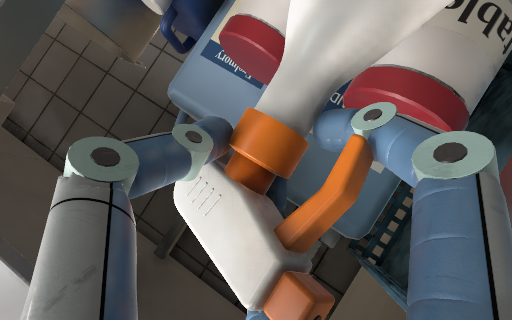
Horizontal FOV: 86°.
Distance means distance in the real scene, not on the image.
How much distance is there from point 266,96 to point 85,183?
0.076m

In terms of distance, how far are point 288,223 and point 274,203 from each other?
3.5 cm

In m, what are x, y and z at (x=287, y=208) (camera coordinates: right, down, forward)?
(0.099, 0.153, 0.871)

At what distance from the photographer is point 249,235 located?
9.9 centimetres

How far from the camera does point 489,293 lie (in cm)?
4.6

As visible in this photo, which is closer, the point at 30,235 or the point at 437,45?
the point at 437,45

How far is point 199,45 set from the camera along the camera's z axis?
44.2cm

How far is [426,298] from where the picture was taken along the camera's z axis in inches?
2.03

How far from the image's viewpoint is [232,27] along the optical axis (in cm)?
28.6

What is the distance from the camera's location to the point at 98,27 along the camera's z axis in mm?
500

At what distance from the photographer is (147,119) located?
98.4 centimetres

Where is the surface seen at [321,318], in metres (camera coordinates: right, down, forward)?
(0.021, 0.050, 0.087)

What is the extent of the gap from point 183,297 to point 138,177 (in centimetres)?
75.7

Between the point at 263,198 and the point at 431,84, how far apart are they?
0.169 meters

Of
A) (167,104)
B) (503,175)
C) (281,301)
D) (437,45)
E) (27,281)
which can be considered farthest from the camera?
(167,104)

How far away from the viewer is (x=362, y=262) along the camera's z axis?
490mm

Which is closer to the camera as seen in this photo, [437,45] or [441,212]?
[441,212]

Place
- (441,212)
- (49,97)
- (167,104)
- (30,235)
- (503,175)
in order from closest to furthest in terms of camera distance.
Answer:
1. (441,212)
2. (503,175)
3. (30,235)
4. (167,104)
5. (49,97)

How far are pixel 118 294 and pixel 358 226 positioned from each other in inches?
13.86

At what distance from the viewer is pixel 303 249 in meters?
0.100

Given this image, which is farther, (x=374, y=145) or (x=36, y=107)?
(x=36, y=107)

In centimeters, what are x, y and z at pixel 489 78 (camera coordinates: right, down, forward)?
(18.6, -6.5, 22.0)

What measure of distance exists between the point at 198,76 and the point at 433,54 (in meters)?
0.321
